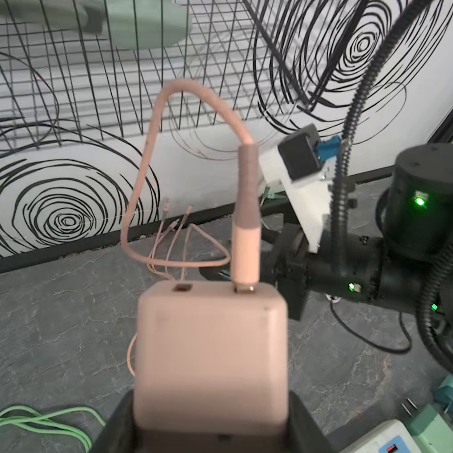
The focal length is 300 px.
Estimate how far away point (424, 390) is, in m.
0.400
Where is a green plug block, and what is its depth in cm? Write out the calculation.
Location: (433, 434)
Edge pixels: (418, 446), (447, 424)
Size in the image = sqrt((447 - 418)**2 + (446 - 424)**2) = 36 px
Physical size ~ 4.5 cm
Depth = focal length * physical size / size in the image = 300 * 4.5 / 36 = 37.5 cm
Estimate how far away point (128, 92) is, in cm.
37.3
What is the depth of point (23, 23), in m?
0.289
